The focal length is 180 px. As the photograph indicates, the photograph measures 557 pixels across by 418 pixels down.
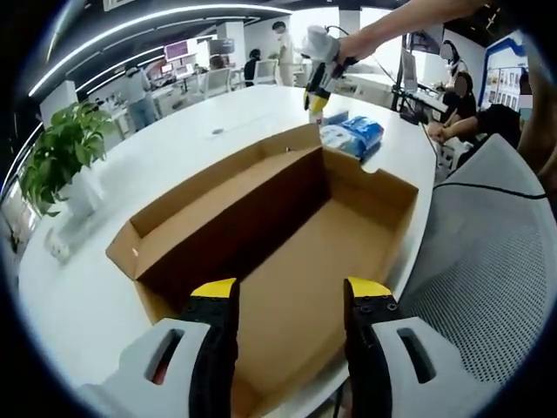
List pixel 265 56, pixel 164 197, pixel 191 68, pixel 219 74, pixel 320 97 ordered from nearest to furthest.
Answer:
pixel 164 197, pixel 320 97, pixel 219 74, pixel 191 68, pixel 265 56

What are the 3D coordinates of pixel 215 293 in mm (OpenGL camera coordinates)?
(-40, -51, -90)

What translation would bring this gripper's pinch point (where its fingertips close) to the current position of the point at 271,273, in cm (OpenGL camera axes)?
(-1.6, -3.8, -9.2)

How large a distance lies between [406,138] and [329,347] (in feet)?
1.993

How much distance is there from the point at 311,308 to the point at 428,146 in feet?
2.010

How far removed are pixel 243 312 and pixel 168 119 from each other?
96.6 cm

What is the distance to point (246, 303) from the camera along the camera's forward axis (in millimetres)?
189

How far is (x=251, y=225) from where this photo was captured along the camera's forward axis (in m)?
0.214

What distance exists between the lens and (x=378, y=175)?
0.218 metres

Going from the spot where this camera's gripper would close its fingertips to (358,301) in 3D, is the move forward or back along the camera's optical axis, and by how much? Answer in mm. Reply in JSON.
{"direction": "back", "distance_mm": 42}

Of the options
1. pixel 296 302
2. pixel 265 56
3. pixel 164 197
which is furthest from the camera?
pixel 265 56

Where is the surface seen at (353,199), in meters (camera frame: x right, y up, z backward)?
(0.104, 0.004, -0.272)

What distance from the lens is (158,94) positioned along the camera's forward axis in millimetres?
2091

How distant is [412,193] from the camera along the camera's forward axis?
7.53 inches

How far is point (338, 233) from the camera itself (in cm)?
25.4

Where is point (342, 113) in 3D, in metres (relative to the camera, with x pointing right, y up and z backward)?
(0.154, 0.244, -0.449)

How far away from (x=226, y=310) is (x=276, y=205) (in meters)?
0.166

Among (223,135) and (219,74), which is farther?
(219,74)

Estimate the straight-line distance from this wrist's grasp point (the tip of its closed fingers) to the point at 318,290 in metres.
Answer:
0.100

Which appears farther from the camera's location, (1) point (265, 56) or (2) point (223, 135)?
(1) point (265, 56)

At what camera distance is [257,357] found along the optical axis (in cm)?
14.3

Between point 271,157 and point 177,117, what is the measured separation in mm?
739

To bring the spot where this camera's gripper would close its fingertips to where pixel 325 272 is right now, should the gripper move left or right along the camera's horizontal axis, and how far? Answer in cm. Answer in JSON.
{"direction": "right", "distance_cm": 5.1}

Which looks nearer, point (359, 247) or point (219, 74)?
point (359, 247)

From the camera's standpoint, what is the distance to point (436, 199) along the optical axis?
287mm

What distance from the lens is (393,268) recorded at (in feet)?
0.699

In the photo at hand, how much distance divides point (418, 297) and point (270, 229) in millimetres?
220
